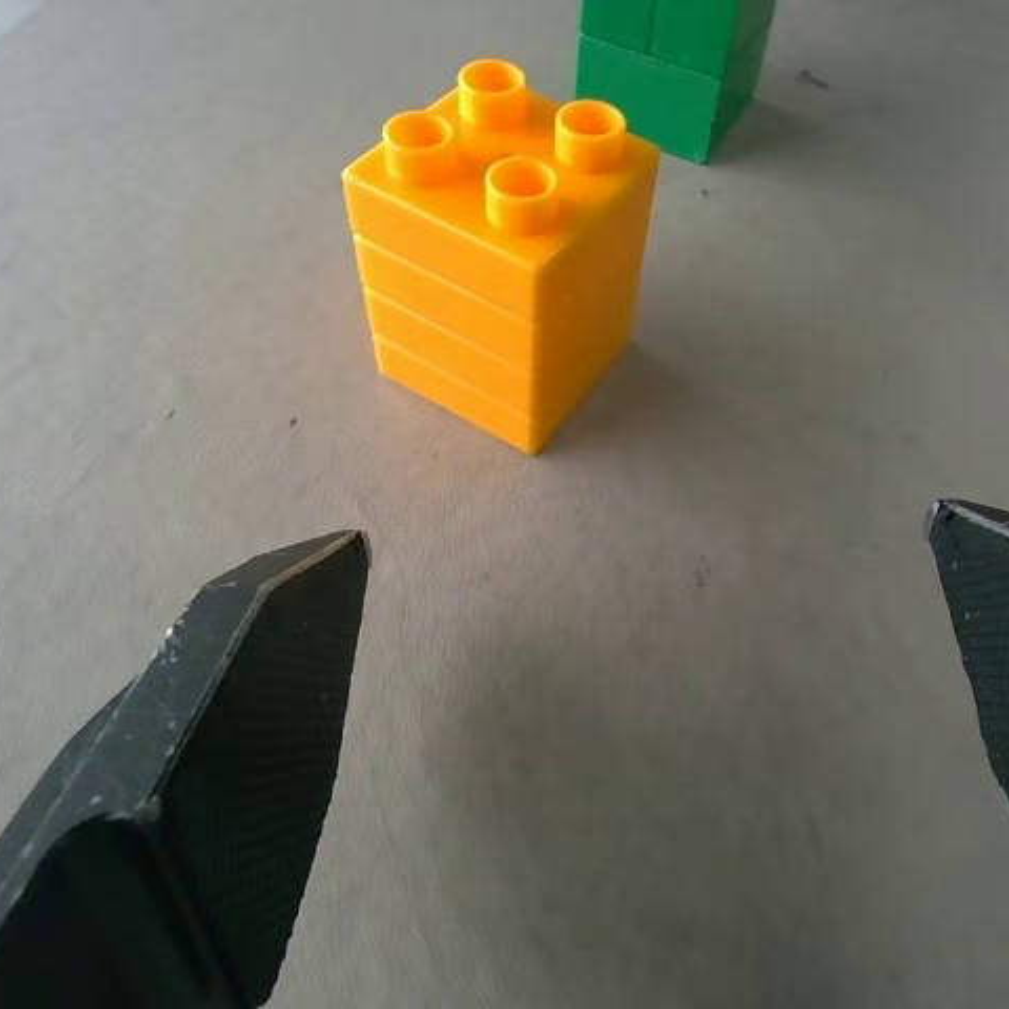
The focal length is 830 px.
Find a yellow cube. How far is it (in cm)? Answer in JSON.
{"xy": [503, 274], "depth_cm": 11.1}
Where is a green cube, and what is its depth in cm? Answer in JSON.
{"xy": [669, 74], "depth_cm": 16.7}
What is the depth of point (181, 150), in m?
0.170
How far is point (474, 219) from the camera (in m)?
0.111
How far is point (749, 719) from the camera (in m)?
0.110
